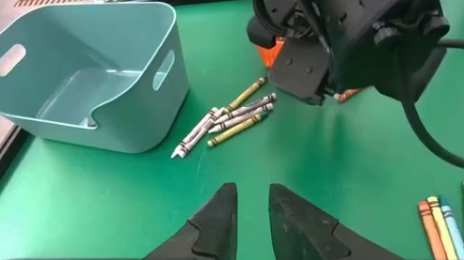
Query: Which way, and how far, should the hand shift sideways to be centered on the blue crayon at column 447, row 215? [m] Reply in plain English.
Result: Lining my fingers up with the blue crayon at column 447, row 215 takes a sideways move of 0.199 meters to the right.
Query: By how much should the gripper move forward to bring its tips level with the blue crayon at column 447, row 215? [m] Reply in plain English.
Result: In the pointing direction, the distance still to close between the jaws and the blue crayon at column 447, row 215 is 0.149 meters.
